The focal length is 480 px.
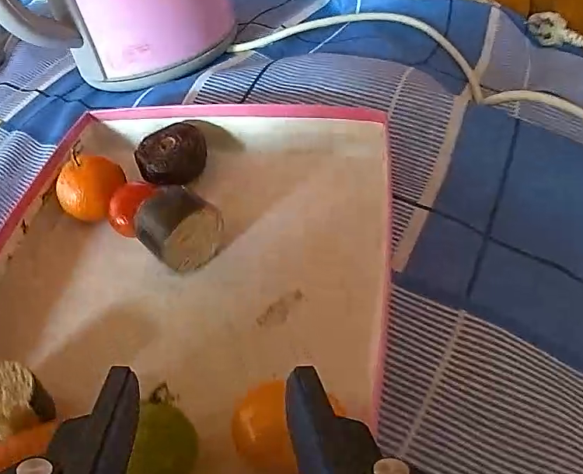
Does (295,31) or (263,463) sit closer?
(263,463)

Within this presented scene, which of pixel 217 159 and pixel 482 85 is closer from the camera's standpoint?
pixel 217 159

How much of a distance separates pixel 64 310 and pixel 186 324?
63 mm

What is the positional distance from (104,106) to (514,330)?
1.026 ft

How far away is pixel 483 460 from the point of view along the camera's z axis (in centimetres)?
16.1

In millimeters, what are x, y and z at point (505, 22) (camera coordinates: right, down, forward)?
(188, -179, 349)

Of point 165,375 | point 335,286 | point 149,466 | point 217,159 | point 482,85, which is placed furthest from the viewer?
point 482,85

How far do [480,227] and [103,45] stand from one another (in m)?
0.281

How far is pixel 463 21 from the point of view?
1.190 ft

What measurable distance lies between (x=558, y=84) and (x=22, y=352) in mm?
387

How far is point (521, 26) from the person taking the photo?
0.363 m

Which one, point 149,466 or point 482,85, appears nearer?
point 149,466

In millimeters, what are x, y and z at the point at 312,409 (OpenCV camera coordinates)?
(5, 37, 97)

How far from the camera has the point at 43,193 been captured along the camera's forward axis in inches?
9.47

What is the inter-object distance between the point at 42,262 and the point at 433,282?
0.647ft

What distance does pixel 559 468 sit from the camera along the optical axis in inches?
6.05

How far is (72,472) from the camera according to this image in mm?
70

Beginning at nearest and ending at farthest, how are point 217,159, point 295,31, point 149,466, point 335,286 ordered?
point 149,466 → point 335,286 → point 217,159 → point 295,31

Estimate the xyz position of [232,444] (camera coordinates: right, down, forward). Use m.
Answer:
(-0.020, 0.077, 0.166)

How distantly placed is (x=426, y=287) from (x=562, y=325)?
71 mm

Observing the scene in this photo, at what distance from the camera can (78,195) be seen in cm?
22.7

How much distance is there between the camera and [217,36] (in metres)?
0.346

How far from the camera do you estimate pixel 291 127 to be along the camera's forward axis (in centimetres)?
26.0
